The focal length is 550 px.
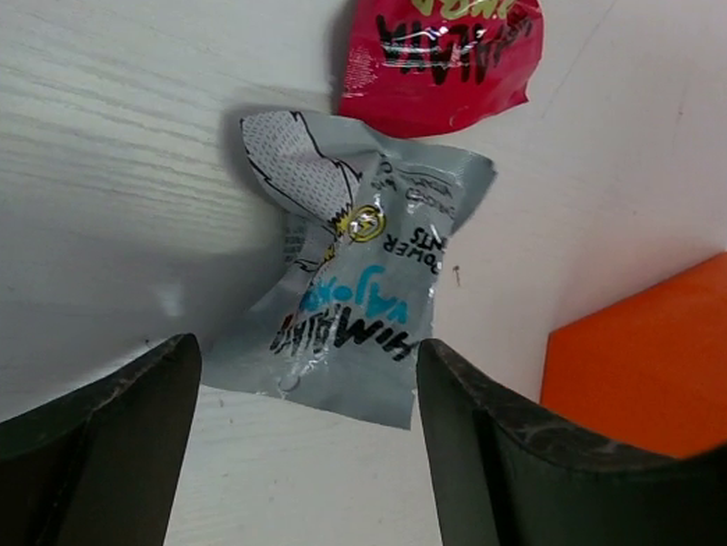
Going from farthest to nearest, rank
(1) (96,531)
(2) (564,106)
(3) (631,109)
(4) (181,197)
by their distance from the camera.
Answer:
(3) (631,109) → (2) (564,106) → (4) (181,197) → (1) (96,531)

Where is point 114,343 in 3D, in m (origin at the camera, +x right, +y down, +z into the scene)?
(-0.067, 0.019, 0.143)

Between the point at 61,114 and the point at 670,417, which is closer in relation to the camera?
the point at 61,114

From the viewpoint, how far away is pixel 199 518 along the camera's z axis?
0.18 metres

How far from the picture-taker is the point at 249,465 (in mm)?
184

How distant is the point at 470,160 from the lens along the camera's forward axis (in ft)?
0.60

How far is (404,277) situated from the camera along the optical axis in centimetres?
15.9

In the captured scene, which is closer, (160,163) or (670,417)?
(160,163)

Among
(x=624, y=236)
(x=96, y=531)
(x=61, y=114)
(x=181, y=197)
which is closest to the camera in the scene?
(x=96, y=531)

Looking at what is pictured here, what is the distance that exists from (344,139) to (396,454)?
0.14 metres

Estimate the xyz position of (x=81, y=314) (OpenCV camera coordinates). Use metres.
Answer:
(-0.073, 0.011, 0.135)

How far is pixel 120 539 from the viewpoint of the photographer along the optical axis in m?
0.09

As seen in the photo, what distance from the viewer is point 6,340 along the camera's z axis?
126 millimetres

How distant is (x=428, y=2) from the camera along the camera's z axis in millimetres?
160

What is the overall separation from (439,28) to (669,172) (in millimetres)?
212

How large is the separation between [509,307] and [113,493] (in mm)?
198

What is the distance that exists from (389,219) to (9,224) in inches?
3.79

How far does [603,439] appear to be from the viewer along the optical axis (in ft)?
0.27

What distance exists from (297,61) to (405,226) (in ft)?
0.18

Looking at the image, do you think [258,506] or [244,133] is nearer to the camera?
[244,133]

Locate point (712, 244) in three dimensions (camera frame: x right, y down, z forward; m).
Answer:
(0.233, -0.019, 0.380)

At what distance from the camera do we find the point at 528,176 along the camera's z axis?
0.24 metres
